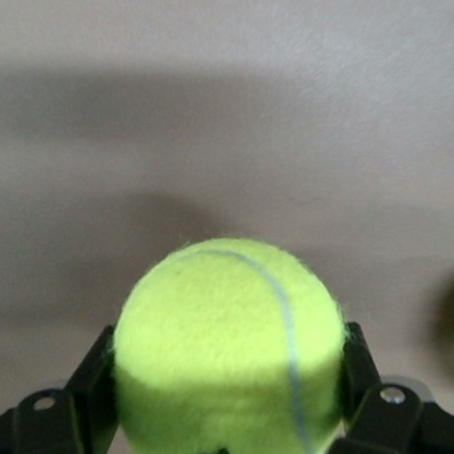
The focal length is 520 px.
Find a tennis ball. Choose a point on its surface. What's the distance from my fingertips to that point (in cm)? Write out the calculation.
Where the fingertips would meet: at (232, 348), depth ~ 16.4 cm
Tennis ball: at (229, 337), depth ~ 12.8 cm
Forward = object depth - fingertip depth = 12.8 - 16.4 = -3.6 cm
Right of the fingertips ~ 0.2 cm
Down from the fingertips ~ -1.6 cm
Straight-line distance = sqrt(forward**2 + right**2 + down**2) = sqrt((-3.6)**2 + 0.2**2 + (-1.6)**2) = 3.9 cm
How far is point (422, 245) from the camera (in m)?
0.231
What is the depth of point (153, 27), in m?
0.213
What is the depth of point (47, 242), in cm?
22.5
